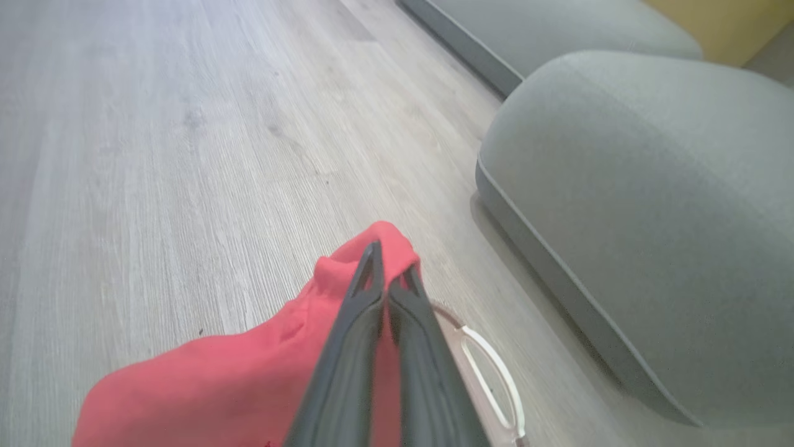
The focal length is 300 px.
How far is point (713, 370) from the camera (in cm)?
35.3
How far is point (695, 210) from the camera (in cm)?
34.9
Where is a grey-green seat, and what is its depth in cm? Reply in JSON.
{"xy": [651, 186], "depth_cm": 38.1}
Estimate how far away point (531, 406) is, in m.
0.471
